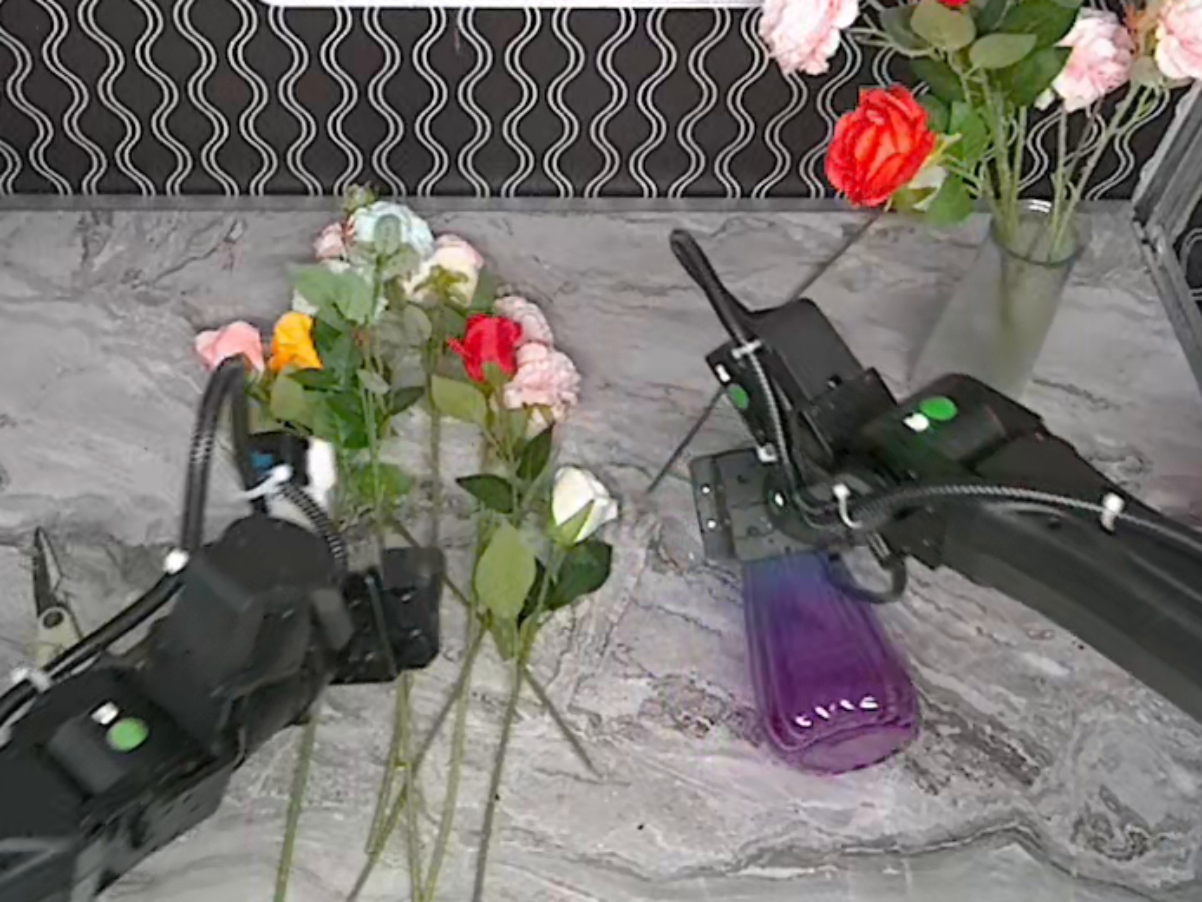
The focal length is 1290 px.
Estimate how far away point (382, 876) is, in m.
0.850
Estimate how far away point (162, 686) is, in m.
0.614
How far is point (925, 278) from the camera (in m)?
1.161
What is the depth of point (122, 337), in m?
1.124
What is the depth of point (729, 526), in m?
0.766
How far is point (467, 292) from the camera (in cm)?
112.3
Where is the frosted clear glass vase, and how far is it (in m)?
(1034, 243), 0.955 m
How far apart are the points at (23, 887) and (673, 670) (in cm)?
52.4
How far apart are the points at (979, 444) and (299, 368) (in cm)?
60.5
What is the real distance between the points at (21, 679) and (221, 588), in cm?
11.3
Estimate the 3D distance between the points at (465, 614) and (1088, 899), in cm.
45.3
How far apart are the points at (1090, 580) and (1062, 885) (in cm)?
43.5
